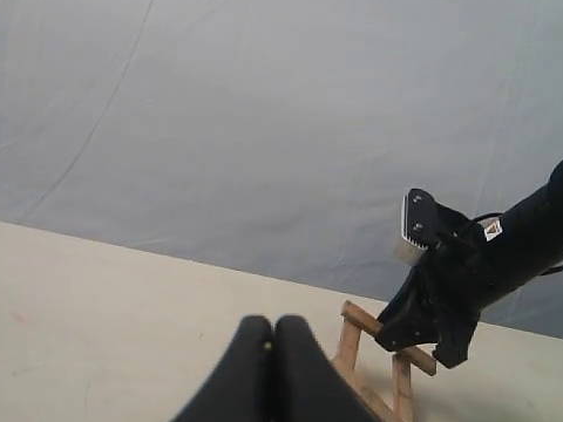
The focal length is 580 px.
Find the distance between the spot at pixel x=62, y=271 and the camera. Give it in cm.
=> The depth is 59.8 cm.
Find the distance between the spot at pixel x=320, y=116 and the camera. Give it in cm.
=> The depth is 82.6 cm.
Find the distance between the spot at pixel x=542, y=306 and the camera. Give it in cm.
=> The depth is 106.7 cm.
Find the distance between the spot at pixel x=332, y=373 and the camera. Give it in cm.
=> The depth is 9.4 cm.
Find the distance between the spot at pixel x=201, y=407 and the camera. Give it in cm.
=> The depth is 8.1 cm.
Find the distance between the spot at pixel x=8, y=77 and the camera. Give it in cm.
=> The depth is 70.2 cm.
